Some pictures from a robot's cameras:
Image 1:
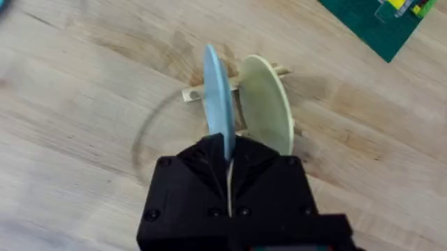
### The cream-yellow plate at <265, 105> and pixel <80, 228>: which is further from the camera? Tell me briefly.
Pixel <80, 228> is further.

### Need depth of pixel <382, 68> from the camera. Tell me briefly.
34.1 cm from the camera.

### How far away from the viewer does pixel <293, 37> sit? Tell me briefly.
32.3 cm, roughly.

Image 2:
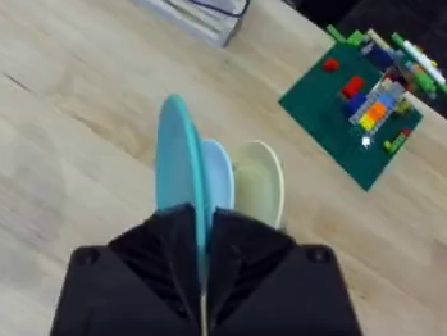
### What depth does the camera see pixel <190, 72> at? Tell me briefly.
The depth is 56.5 cm.

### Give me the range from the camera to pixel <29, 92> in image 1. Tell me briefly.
29.4 cm.

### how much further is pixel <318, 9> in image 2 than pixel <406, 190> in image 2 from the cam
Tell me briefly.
100.1 cm farther.

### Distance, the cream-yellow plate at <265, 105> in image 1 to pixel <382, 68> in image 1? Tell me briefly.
About 21.0 cm apart.

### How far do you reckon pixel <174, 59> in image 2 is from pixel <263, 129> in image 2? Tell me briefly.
I'd say 13.6 cm.

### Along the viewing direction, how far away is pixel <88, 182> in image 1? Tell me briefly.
It's 31.3 cm away.

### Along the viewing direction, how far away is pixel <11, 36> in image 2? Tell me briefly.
I'd estimate 49.9 cm.

